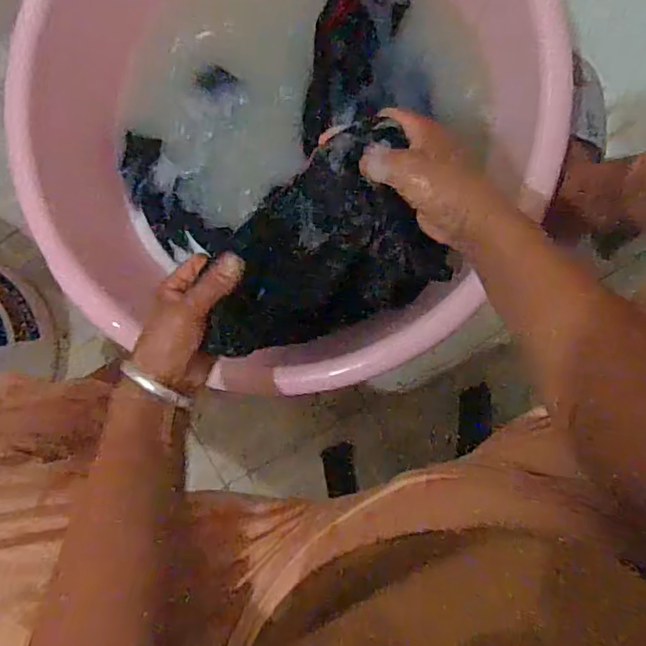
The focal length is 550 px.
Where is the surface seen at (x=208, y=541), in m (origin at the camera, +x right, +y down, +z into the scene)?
(-0.084, 0.160, 0.424)

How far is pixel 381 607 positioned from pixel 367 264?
28.4 cm

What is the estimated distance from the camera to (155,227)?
2.375 feet

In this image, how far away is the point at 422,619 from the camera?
0.250m

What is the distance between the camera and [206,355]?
0.459 metres

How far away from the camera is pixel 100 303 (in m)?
0.651

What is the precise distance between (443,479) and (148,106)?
1.893 feet

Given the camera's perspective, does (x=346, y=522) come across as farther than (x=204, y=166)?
No

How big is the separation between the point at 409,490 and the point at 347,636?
136mm

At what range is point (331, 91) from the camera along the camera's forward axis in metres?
0.660

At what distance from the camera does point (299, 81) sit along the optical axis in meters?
0.697

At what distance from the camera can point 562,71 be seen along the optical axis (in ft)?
1.606

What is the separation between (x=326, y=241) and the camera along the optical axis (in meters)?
0.444

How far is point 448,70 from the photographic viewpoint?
23.96 inches

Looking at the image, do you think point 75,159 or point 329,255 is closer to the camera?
point 329,255

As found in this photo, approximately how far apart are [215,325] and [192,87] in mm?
401

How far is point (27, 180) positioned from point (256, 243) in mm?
342

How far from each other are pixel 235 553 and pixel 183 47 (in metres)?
0.580

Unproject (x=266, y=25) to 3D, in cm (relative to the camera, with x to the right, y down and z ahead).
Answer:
(-7.2, -38.0, 66.9)

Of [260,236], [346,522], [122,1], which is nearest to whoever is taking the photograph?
[346,522]

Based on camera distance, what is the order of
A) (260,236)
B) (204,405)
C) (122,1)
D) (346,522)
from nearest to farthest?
(346,522), (260,236), (122,1), (204,405)

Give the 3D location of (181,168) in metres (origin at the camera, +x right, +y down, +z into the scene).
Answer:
(-0.186, -0.207, 0.715)

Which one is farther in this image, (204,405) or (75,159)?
(204,405)
